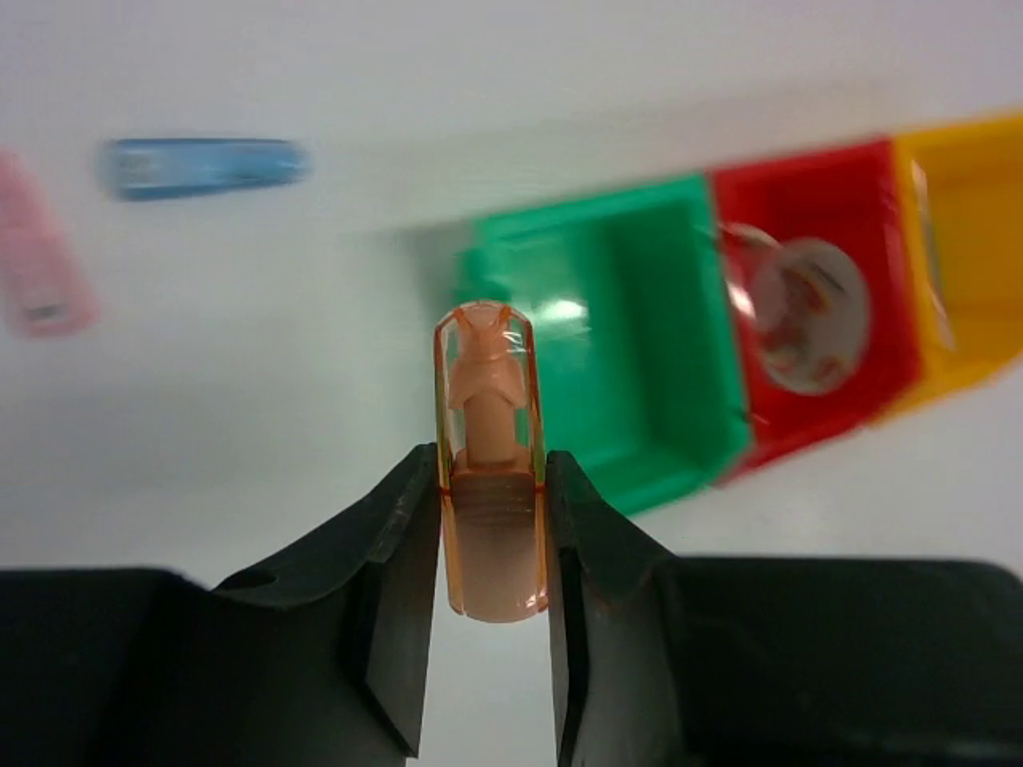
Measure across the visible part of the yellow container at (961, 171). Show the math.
Real size ≈ 17.1 cm
Edges: (952, 390), (963, 125)
Size in the image = √((963 - 952)² + (390 - 125)²) = 265 px
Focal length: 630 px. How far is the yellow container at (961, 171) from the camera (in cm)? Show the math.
Depth = focal length · real size / size in the image = 630 · 17.1 / 265 = 40.7 cm
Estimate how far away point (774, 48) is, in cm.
38.7
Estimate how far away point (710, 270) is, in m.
0.308
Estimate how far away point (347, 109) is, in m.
0.314
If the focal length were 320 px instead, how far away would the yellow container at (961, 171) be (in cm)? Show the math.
Depth = focal length · real size / size in the image = 320 · 17.1 / 265 = 20.6 cm
